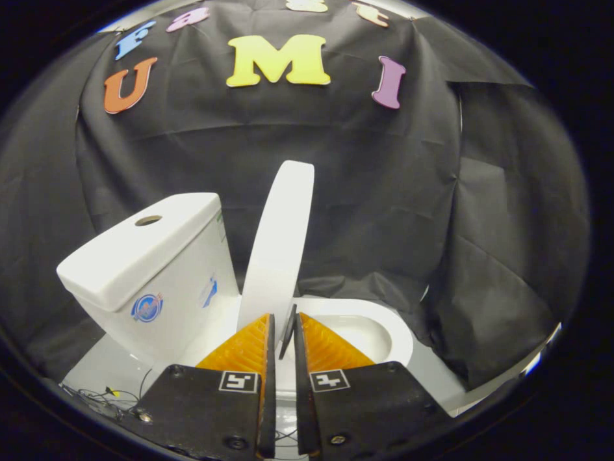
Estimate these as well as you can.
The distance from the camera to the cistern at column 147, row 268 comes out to 6.9 inches.
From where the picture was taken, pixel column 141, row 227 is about 8.5 inches away.
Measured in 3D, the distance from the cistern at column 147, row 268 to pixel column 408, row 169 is 35.5 inches.
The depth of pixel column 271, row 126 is 25.9 inches.
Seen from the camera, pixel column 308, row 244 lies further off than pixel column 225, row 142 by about 11.4 inches.
